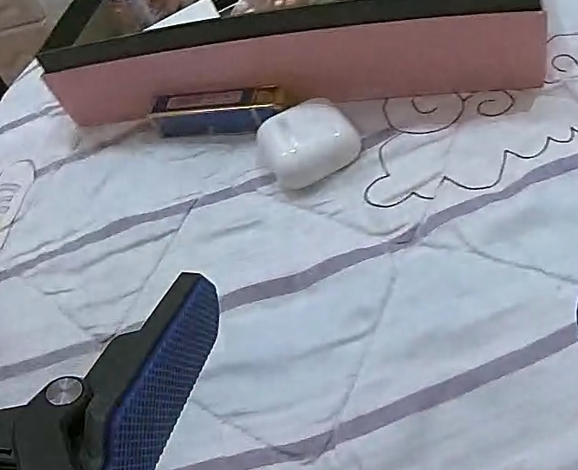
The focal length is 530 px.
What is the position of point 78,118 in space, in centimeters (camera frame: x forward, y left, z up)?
(31.9, 13.7, 6.8)

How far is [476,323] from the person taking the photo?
185 millimetres

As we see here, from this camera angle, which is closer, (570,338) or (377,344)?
(570,338)

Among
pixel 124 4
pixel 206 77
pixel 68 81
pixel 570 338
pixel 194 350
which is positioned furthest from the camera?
pixel 124 4

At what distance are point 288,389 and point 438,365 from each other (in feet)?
0.184

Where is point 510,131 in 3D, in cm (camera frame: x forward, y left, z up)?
(22.4, -10.0, 4.6)

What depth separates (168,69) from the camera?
0.884 ft

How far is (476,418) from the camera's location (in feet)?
0.550

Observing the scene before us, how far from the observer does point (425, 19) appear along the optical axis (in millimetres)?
214

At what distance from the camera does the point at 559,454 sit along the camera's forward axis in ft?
0.494

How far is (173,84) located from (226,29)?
0.051 metres

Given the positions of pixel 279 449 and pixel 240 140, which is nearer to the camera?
pixel 279 449

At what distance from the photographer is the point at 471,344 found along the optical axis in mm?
182

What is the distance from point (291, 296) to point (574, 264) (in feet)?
0.369

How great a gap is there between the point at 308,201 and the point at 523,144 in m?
0.100

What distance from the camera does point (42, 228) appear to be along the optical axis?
0.932 feet

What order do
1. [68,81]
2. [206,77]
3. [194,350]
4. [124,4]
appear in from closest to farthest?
[194,350] → [206,77] → [68,81] → [124,4]

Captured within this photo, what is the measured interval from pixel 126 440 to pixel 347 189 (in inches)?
6.91

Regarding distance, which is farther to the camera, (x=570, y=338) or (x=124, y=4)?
(x=124, y=4)

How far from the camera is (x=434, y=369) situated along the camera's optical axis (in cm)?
18.2

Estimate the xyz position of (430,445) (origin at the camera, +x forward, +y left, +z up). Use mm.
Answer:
(168, -44, -73)

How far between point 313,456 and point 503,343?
3.09 inches

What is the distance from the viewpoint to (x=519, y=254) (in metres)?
0.193
